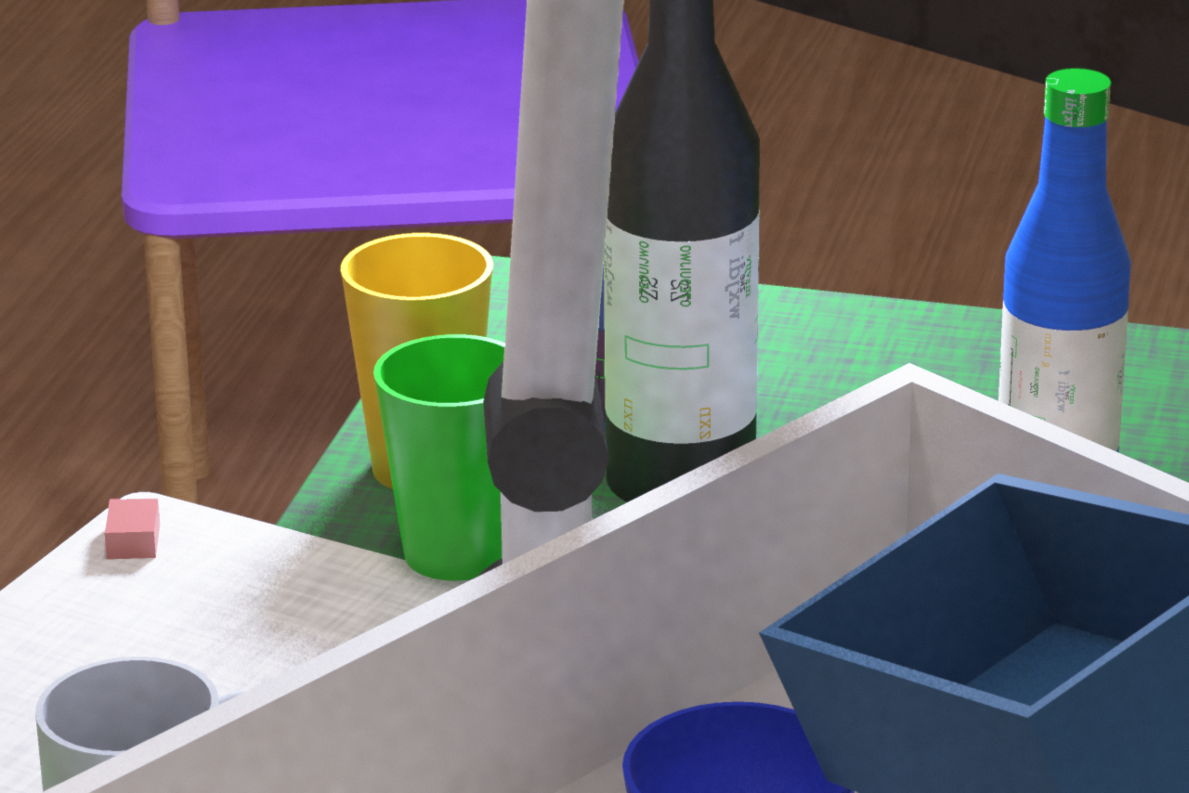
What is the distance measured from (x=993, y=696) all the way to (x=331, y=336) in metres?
2.396

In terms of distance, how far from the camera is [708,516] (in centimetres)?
162.1

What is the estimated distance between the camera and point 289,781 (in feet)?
4.866

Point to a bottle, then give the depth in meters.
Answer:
(1068,275), 1.739 meters

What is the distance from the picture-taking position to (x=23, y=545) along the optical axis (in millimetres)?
3357

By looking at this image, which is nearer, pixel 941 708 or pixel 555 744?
pixel 941 708

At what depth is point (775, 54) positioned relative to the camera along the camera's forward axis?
171.90 inches

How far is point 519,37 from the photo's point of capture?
126.57 inches

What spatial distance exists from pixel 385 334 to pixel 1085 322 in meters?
0.340

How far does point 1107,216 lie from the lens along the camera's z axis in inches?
68.60

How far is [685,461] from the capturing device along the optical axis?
1.817 meters

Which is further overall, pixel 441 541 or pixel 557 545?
pixel 441 541

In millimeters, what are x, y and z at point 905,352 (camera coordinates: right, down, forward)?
(168, -24, 1983)

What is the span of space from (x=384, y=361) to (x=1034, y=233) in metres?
0.316

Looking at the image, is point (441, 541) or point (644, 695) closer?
point (644, 695)

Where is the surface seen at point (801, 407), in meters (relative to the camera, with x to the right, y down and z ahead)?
(0.108, 0.006, 1.929)

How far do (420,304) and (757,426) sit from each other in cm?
21.7

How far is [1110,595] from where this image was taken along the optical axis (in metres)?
1.522
